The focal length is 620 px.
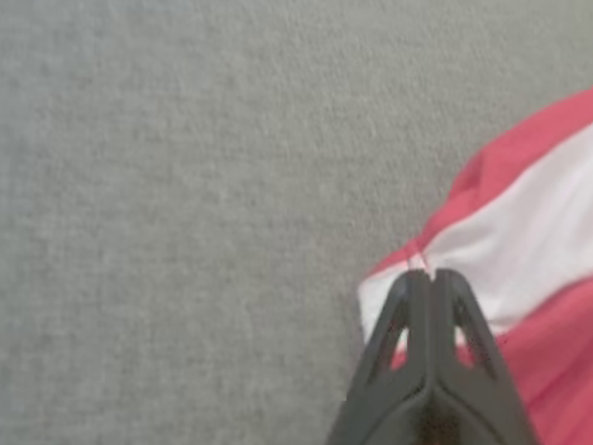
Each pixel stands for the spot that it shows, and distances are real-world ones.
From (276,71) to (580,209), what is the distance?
0.11m

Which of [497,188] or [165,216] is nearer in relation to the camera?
[497,188]

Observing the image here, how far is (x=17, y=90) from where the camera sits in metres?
0.17

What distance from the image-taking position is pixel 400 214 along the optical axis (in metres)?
0.17

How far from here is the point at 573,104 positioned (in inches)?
5.57

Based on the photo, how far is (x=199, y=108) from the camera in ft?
0.58

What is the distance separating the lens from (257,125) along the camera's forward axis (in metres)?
0.18

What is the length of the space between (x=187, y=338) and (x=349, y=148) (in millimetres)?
75

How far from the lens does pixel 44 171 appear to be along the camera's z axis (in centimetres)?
15.4

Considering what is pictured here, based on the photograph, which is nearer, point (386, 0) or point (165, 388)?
point (165, 388)

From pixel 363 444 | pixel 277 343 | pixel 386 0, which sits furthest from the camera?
pixel 386 0

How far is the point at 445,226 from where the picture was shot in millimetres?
130

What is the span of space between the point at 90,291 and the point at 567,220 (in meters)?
0.10

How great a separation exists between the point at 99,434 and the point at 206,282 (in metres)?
0.04

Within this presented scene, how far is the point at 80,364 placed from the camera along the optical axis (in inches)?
5.12

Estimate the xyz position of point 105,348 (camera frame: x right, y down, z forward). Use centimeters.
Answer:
(-3.7, 2.5, 13.3)

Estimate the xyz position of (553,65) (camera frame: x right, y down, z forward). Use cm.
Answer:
(10.7, -6.7, 24.4)

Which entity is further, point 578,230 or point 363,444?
point 578,230

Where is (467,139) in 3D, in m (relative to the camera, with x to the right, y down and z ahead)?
(0.056, -0.028, 0.198)

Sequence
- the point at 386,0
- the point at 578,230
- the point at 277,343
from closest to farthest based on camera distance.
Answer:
the point at 578,230, the point at 277,343, the point at 386,0

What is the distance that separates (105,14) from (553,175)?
0.14m

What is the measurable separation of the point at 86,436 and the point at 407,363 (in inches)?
2.78

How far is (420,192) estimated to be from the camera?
0.584ft
